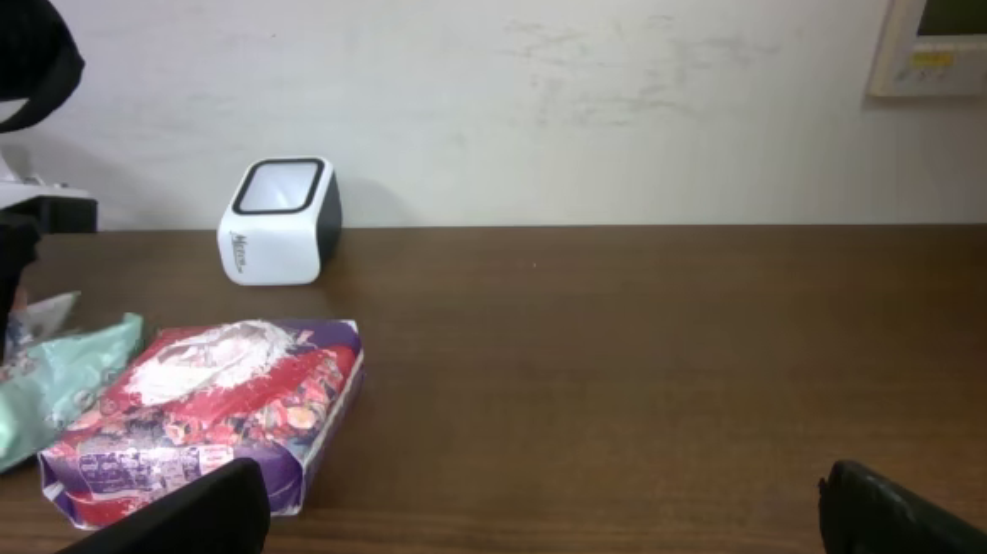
Under 7 inches from my fingertips to the green packet at <46, 385>? Answer yes or no. -> No
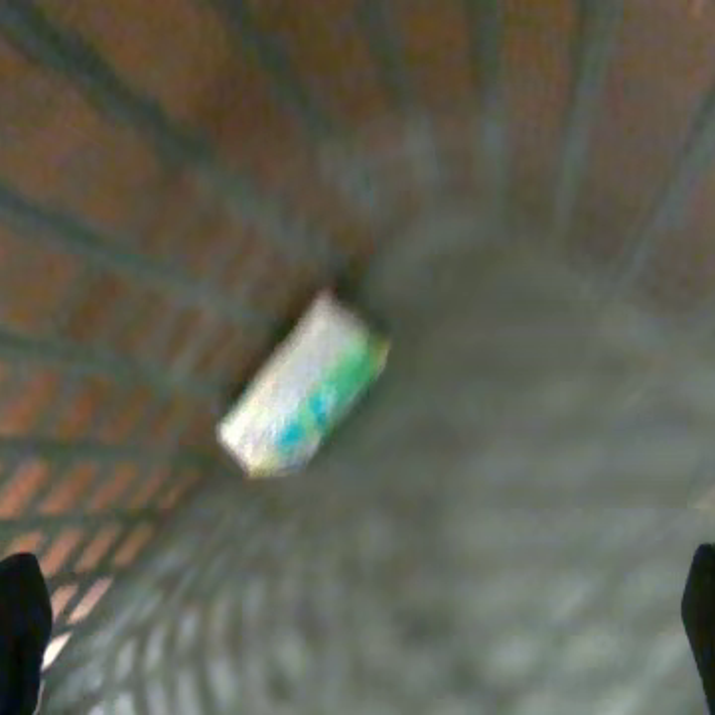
Under 17 inches from my fingertips to the green packet at <318, 374>? Answer yes or no. -> Yes
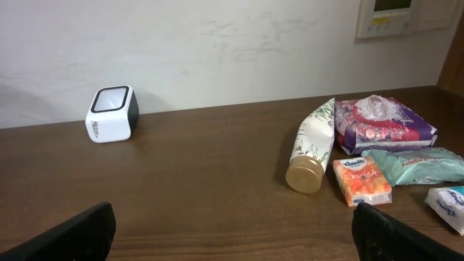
Under 8 inches from my fingertips to the green packet at <429, 166>? Answer yes or no. -> No
